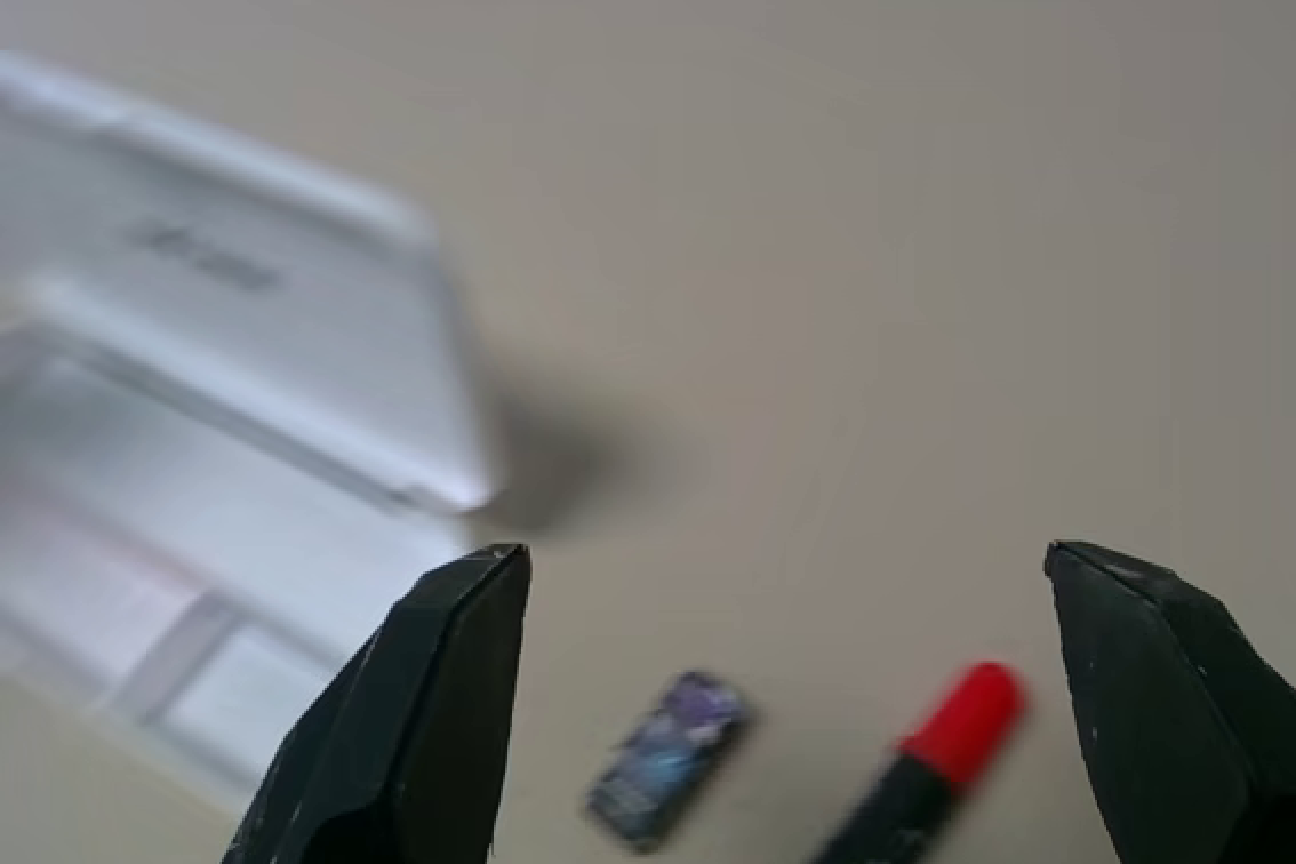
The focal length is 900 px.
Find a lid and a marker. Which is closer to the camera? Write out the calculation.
Lid: pixel (270, 291), depth ≈ 22.4 cm
Marker: pixel (872, 856), depth ≈ 19.8 cm
Compare the depths: 19.8 < 22.4
Answer: marker
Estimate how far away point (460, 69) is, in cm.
37.0
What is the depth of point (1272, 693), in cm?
8.4
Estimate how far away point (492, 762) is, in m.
0.104
